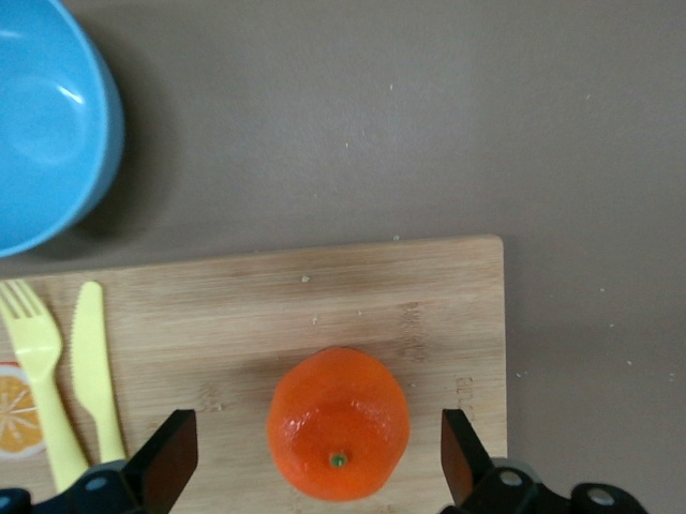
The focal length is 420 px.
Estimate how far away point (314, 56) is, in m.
0.233
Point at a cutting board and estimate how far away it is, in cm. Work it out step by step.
Location: (206, 334)
Edge pixels: (63, 397), (504, 371)
Size in the image = √((504 − 63)² + (397 − 371)²) = 442 px
Actual size ≈ 26.0 cm
Depth = focal length × actual size ÷ size in the image = 420 × 26.0 ÷ 442 = 24.7 cm
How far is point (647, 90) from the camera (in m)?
0.242
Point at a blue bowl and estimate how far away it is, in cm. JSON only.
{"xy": [60, 104], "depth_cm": 21.9}
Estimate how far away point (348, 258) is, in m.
0.236
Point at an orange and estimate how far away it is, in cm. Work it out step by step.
Location: (339, 414)
Edge pixels: (271, 407), (406, 442)
Size in the image = √((406 − 271)² + (442 − 407)²) = 139 px
Actual size ≈ 6.9 cm
Depth = focal length × actual size ÷ size in the image = 420 × 6.9 ÷ 139 = 20.8 cm
